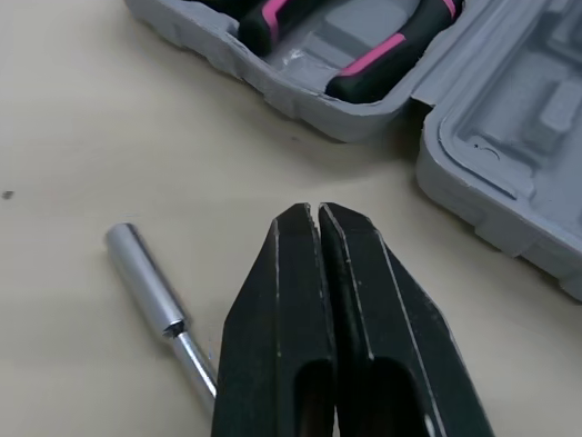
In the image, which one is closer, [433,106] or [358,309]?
[358,309]

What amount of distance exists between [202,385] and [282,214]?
0.054 meters

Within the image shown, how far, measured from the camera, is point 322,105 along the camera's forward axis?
13.3 centimetres

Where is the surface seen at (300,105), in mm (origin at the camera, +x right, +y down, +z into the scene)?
(3, -37, 139)

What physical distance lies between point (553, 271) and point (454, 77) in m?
0.066

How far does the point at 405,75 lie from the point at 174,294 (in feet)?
0.325

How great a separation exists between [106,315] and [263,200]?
55 mm

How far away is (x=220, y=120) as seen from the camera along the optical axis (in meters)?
0.147

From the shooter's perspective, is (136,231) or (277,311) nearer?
(277,311)

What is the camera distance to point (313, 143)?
0.461 feet

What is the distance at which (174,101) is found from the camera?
0.151 m

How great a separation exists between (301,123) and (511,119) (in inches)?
2.63

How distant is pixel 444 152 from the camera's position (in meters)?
0.123

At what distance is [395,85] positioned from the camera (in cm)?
13.9

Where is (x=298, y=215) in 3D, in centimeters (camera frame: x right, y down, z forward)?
(0.1, -0.1, 8.4)

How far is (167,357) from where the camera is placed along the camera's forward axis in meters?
0.114

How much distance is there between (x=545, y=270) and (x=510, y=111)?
0.051 meters

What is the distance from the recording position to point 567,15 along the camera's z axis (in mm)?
154

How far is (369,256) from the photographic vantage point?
0.228ft

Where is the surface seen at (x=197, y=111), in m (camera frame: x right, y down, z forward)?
(-0.033, -0.037, 0.149)
